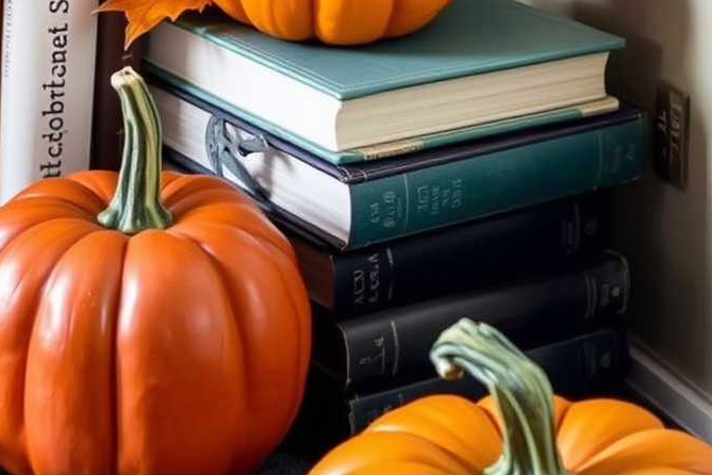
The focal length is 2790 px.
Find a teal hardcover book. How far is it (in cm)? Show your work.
Pixel: (407, 173)
Edge pixels: (169, 153), (644, 168)
Size in pixels = √((644 - 169)² + (168 - 153)²) = 475 px
Real size ≈ 20.5 cm
Depth = focal length × real size / size in pixels = 2790 × 20.5 / 475 = 120.4 cm
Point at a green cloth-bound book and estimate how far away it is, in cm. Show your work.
Pixel: (391, 71)
Edge pixels: (153, 71), (605, 67)
Size in pixels = √((605 - 153)² + (71 - 67)²) = 452 px
Real size ≈ 19.6 cm
Depth = focal length × real size / size in pixels = 2790 × 19.6 / 452 = 121.0 cm
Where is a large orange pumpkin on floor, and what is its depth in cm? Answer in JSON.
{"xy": [130, 328], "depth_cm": 110.2}
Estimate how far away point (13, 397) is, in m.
1.125
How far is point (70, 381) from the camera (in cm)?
110.5
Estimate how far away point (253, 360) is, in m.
1.122
